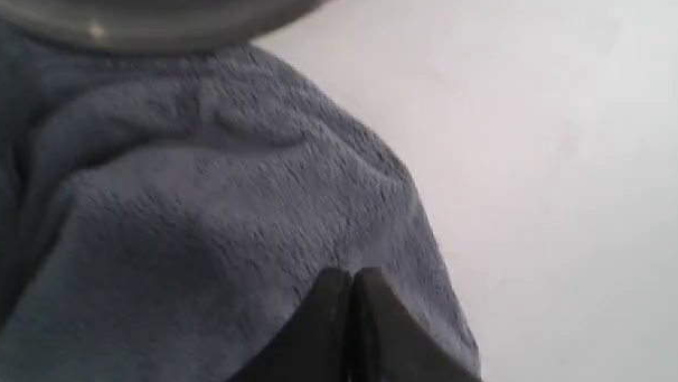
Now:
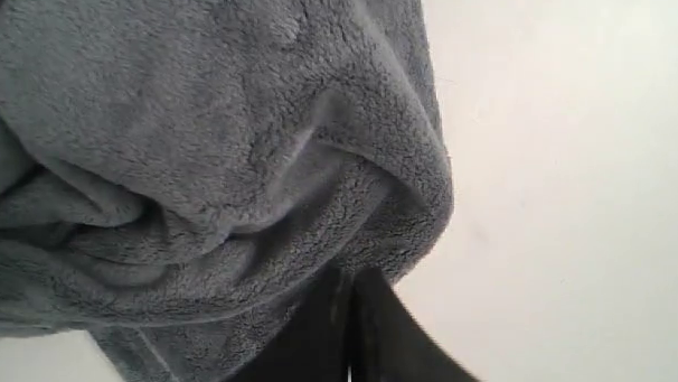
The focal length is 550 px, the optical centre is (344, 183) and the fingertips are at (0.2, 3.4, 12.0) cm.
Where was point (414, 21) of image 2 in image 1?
[417, 233]
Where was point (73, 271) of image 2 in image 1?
out of view
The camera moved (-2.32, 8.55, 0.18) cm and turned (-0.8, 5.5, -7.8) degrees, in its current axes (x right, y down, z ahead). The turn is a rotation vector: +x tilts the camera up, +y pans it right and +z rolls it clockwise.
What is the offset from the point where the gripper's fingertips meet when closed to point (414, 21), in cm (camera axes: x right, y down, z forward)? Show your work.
Match in image 1: (417, 233)
Lens distortion: small
Corrected for the turn = (417, 233) rotated by (0.8, -5.5, 7.8) degrees = (357, 231)
Parallax in y = 231 − 21 = 210 px
Pixels from centre = 231 − 183 = 48 px
Depth = (focal length × move down − pixels from centre × move ahead) / parallax = (550 × 8.55 − 48 × 0.18) / 210 = (4702.5 − 8.64) / 210 = 4693.86 / 210 = 22.4 cm
Right of the camera = (x − centre x) × depth / focal length = (414 − 344) × 22.4 / 550 = 2.9 cm
Down from the camera = (y − centre y) × depth / focal length = (21 − 183) × 22.4 / 550 = -6.6 cm
Offset = (right, down, depth) − fingertips = (2.9, -6.6, 22.4) − (0.2, 3.4, 12.0) = (2.7, -10.0, 10.4) cm
Would the fingertips close on that exact spot? no
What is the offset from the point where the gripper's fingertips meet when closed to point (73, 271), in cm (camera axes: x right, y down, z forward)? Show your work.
Match in image 1: out of view, so can't triangulate
Depth ≈ 22.5 cm
Right of the camera = (x − centre x) × depth / focal length = (73 − 344) × 22.5 / 550 = -11.1 cm
Down from the camera = (y − centre y) × depth / focal length = (271 − 183) × 22.5 / 550 = 3.6 cm
Offset = (right, down, depth) − fingertips = (-11.1, 3.6, 22.5) − (0.2, 3.4, 12.0) = (-11.3, 0.2, 10.5) cm
Would the fingertips close on that exact spot? no
